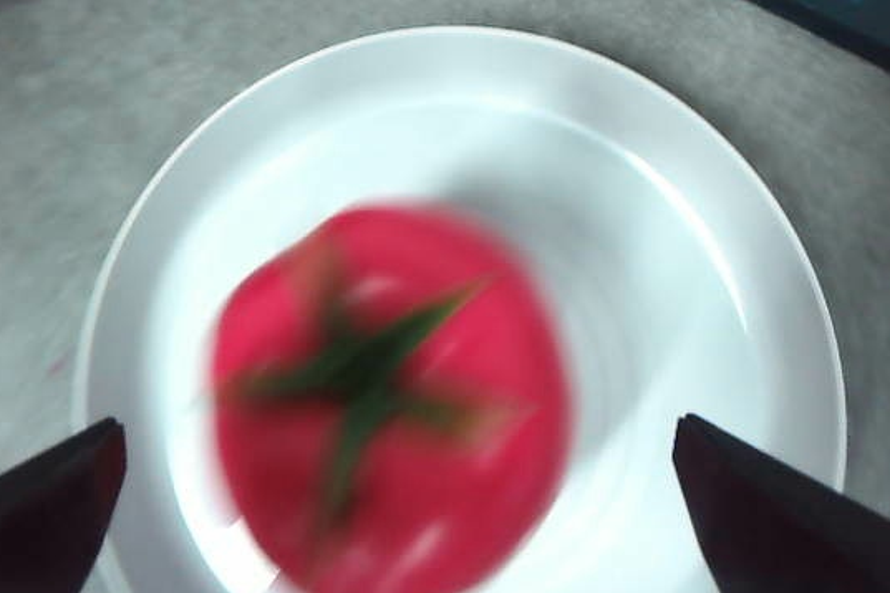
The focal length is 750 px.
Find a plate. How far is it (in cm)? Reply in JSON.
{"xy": [672, 270], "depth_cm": 18.5}
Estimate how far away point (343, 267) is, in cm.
15.0
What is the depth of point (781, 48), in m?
0.188
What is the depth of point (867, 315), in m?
0.179
